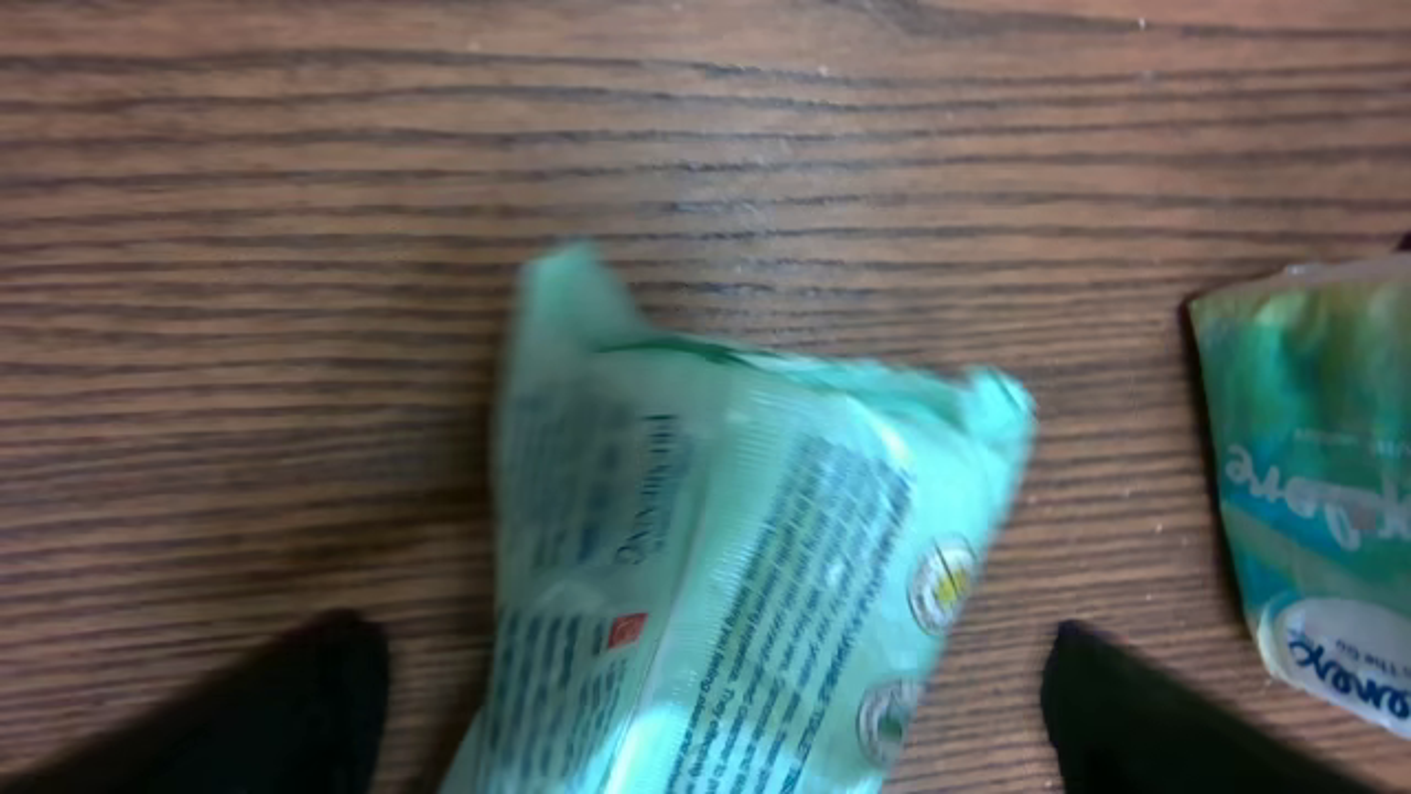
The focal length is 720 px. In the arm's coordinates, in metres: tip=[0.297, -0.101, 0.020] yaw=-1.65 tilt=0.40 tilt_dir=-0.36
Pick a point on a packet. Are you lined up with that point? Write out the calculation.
Packet: at (752, 495)
Spot straight below the gripper: (698, 642)
Offset right in the picture ≈ 0.006 m
Offset up in the picture ≈ 0.022 m
Picture right, in the arm's axes = (cos(yaw), sin(yaw)) = (cos(-1.65), sin(-1.65)) = (-0.079, -0.997)
Picture up, in the arm's axes = (-sin(yaw), cos(yaw)) = (0.997, -0.079)
Move = offset right × picture right + offset up × picture up = 0.006 × (-0.079, -0.997) + 0.022 × (0.997, -0.079) = (0.021, -0.008) m
New position = tip + move = (0.297, -0.101) + (0.021, -0.008) = (0.318, -0.109) m
Distance to move = √(0.021² + (-0.008)²) = 0.022 m
Lined up (within 0.02 m)? 0.022 ≥ 0.02, so no
